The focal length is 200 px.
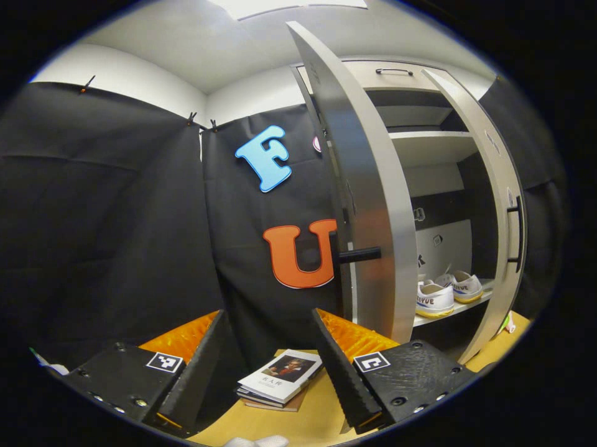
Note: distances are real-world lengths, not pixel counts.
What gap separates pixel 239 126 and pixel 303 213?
0.60m

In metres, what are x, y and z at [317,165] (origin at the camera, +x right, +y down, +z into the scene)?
(0.086, -0.281, 0.817)

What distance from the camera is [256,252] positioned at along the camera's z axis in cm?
82.1

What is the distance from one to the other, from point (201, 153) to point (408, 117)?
91.0cm

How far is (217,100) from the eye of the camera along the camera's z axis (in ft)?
4.29

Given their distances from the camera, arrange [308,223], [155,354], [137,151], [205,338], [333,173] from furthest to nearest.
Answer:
1. [308,223]
2. [137,151]
3. [333,173]
4. [205,338]
5. [155,354]

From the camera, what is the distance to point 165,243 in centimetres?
57.6

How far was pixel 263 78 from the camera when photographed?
4.101 ft

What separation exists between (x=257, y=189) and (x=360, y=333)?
0.82 metres

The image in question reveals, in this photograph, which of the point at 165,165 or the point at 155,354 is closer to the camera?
the point at 155,354

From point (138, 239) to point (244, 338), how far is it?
2.380ft

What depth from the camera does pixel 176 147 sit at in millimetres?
682

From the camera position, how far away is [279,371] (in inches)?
19.81

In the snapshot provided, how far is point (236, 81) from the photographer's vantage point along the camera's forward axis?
1286mm

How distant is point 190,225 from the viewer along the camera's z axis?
70.8cm

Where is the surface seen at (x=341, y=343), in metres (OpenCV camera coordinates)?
(0.028, 0.079, 0.095)

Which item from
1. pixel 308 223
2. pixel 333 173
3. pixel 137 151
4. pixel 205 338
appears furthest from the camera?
pixel 308 223

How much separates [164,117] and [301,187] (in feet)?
2.37

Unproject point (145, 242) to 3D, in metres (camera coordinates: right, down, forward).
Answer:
(-0.493, 0.070, 0.502)

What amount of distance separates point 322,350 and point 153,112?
982mm

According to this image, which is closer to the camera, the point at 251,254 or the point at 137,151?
the point at 137,151

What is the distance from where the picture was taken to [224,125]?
0.88 m

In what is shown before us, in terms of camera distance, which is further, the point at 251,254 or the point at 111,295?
the point at 251,254
